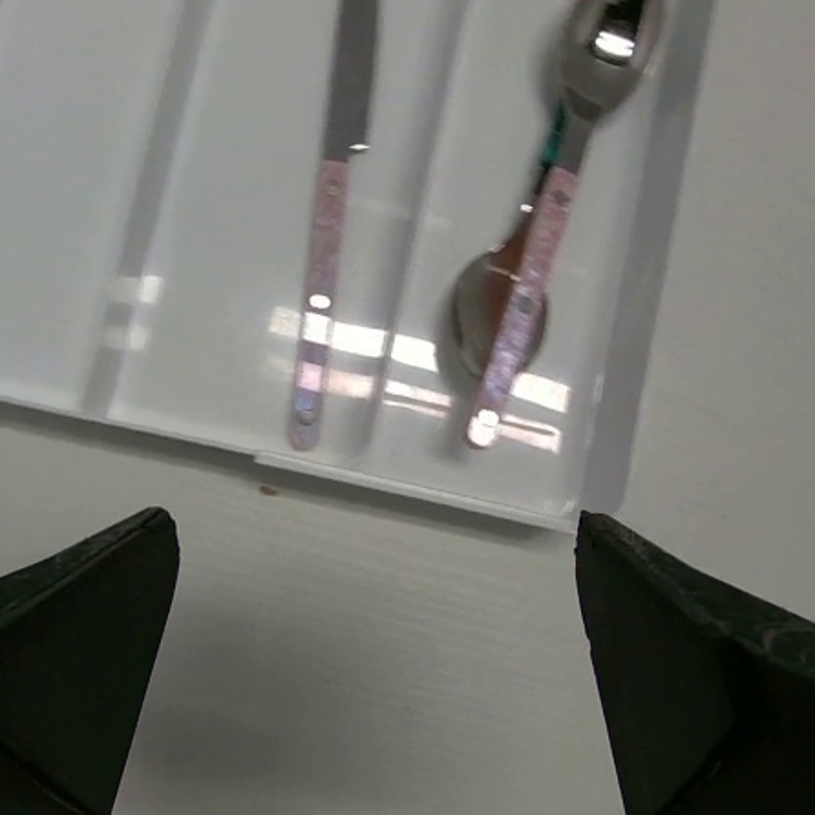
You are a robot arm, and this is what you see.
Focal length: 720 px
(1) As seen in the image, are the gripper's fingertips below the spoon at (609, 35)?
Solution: yes
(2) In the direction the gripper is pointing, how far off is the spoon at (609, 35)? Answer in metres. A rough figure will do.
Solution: 0.22 m
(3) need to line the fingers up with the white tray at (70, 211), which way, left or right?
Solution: left
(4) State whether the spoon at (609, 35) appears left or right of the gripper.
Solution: right
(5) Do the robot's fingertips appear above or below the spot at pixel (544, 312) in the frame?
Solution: below
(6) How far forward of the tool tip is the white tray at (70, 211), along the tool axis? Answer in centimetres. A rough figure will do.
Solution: 17 cm
